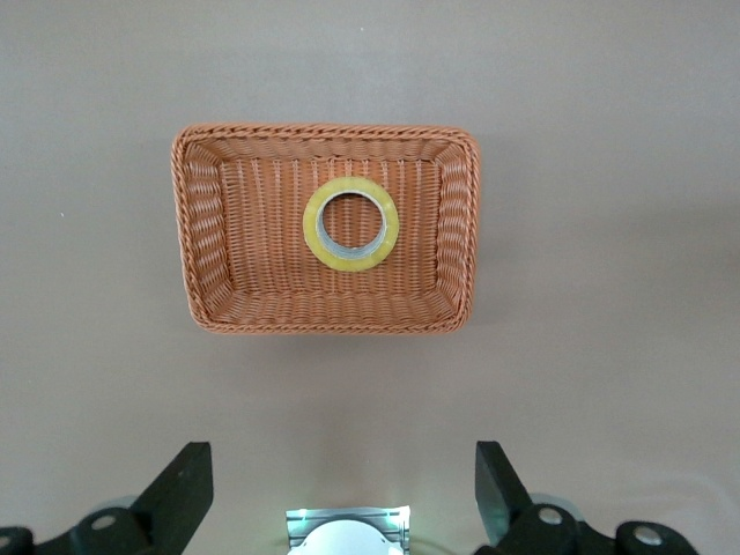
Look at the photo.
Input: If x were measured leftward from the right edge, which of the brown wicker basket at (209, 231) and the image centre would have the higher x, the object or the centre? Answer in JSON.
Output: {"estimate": "the object"}
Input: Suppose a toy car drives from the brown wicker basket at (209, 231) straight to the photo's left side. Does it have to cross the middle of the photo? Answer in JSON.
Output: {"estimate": "no"}
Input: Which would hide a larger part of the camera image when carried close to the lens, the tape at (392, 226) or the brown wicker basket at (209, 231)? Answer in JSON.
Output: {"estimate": "the brown wicker basket"}
